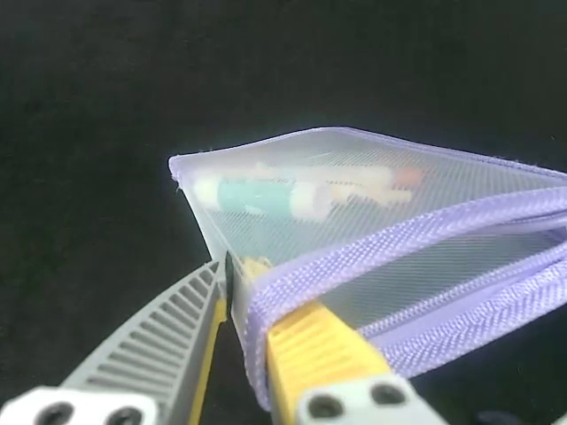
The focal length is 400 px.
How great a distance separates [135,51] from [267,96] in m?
0.098

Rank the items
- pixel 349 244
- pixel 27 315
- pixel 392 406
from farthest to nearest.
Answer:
pixel 27 315 > pixel 349 244 > pixel 392 406

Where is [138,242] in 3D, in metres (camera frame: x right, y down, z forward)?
(-0.095, 0.024, 0.283)

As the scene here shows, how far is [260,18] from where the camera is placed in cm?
29.9

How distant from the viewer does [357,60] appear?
12.19 inches

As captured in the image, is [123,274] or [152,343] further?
[123,274]

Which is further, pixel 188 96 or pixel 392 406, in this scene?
pixel 188 96

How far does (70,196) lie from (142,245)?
5.9 centimetres

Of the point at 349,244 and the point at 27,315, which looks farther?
the point at 27,315

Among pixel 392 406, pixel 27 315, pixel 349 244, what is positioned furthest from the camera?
pixel 27 315

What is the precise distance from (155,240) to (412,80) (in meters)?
0.230

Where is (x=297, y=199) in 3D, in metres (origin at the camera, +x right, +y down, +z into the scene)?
(0.012, -0.004, 0.200)

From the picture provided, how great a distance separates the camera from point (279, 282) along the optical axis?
0.339 ft

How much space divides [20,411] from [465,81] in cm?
34.8

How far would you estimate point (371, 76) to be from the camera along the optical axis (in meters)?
0.311

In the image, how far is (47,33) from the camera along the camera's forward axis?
10.89 inches

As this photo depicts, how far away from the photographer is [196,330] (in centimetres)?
9.8

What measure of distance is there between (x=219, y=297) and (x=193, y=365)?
0.028 metres

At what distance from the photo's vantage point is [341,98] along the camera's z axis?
30.7 cm

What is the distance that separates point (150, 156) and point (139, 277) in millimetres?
86

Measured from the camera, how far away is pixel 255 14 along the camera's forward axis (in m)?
0.299

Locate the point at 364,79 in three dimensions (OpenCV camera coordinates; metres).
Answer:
(0.070, -0.098, 0.310)

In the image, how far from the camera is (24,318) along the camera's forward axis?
0.271 meters
